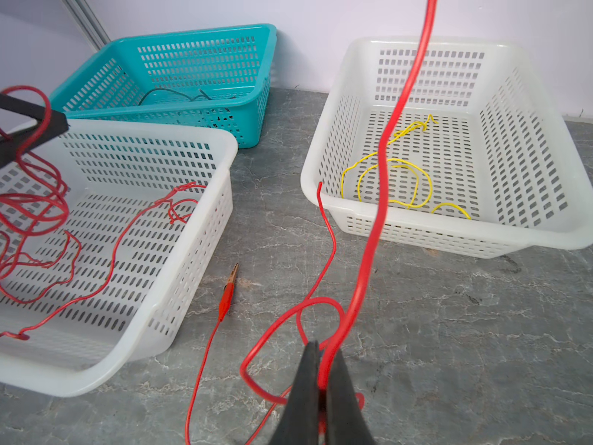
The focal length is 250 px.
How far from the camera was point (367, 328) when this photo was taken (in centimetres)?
26.7

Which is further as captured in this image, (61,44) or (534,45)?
(61,44)

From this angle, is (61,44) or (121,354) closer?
(121,354)

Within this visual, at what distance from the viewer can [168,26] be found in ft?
1.95

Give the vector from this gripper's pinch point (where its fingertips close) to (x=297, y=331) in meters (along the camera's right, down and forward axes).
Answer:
(-0.005, 0.064, 0.182)

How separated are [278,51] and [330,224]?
1.339ft

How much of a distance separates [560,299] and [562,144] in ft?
0.51

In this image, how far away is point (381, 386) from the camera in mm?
238

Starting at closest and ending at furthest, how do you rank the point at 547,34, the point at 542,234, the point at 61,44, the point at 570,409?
the point at 542,234, the point at 570,409, the point at 547,34, the point at 61,44

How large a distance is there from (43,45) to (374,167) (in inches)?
30.51

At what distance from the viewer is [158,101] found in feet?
1.92

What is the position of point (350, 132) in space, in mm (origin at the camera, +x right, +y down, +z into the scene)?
(83, -130, 372)

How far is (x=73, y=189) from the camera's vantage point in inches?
17.28

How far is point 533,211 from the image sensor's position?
0.786 feet

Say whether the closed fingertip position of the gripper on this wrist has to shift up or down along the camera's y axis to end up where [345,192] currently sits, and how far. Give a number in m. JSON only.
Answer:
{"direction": "up", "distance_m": 0.089}

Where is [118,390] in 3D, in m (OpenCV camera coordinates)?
(-0.180, 0.160, 0.279)

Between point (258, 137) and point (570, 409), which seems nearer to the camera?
point (570, 409)

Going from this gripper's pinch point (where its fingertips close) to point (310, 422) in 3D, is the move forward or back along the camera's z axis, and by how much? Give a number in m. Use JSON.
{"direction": "back", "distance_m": 0.035}

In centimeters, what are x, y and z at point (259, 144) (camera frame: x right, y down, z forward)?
(-6.4, -13.4, 45.9)

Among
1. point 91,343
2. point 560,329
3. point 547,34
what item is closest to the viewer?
point 560,329

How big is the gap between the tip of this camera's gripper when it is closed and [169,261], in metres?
0.17

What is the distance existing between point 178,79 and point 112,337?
50.3cm

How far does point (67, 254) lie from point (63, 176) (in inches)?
5.07

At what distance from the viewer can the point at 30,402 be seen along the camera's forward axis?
28.9 cm

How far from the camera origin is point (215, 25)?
549 millimetres

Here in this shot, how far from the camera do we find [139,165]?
38.9 centimetres

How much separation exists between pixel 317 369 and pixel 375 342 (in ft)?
0.69
